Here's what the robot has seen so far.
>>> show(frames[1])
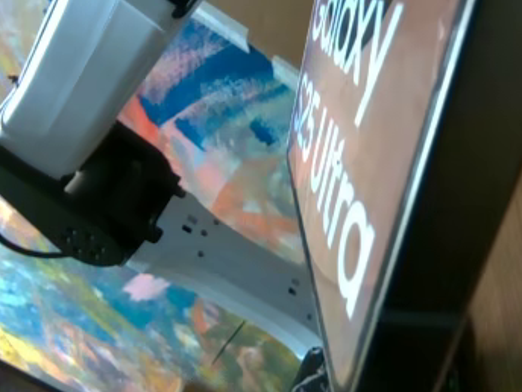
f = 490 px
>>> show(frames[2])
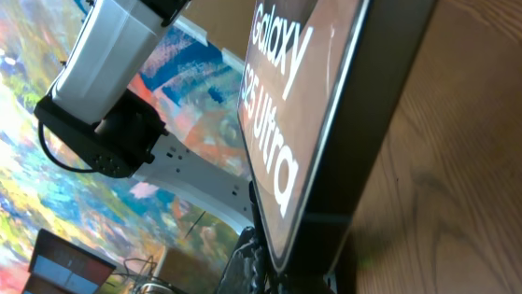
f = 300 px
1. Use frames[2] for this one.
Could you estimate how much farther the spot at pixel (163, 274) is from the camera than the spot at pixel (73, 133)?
45.4 in
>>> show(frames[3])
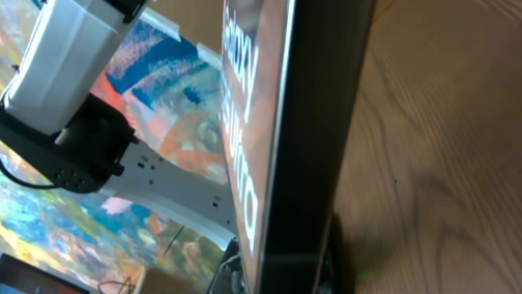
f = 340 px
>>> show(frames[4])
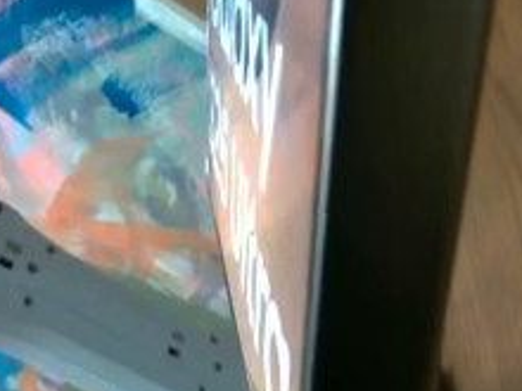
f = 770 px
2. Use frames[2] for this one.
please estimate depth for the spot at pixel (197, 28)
34.0 in
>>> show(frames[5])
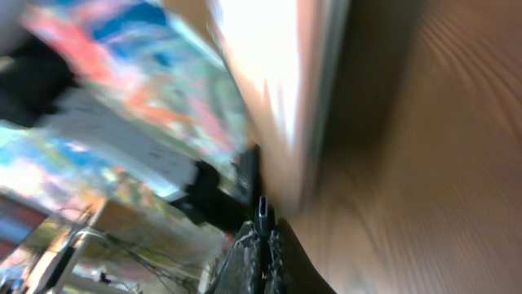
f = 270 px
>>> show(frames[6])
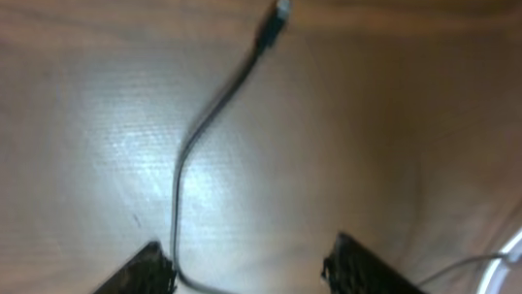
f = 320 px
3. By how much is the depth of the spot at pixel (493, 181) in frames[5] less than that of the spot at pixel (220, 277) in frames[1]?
5.3 in
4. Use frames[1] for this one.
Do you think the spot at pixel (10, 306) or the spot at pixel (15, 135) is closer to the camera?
the spot at pixel (15, 135)
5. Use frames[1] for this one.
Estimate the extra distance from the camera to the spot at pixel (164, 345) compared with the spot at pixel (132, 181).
46.1 in
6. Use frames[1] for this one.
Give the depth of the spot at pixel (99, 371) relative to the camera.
67.7 in
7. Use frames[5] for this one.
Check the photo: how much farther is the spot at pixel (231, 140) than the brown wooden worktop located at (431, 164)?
31.5 in
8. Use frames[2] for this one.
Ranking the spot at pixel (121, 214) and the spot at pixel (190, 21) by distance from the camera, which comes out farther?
the spot at pixel (121, 214)
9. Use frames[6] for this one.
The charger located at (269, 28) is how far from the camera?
7.8 in
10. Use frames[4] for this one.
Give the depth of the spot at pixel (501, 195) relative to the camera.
25.8 in
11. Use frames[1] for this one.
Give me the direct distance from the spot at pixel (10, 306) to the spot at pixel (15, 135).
57.2 in
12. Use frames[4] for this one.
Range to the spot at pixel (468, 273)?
25.2 in
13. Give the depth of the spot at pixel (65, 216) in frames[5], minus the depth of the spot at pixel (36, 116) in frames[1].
44.3 in
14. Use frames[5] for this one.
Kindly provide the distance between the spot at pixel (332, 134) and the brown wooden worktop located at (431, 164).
7.4 in
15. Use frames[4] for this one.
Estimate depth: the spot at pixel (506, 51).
30.5 in
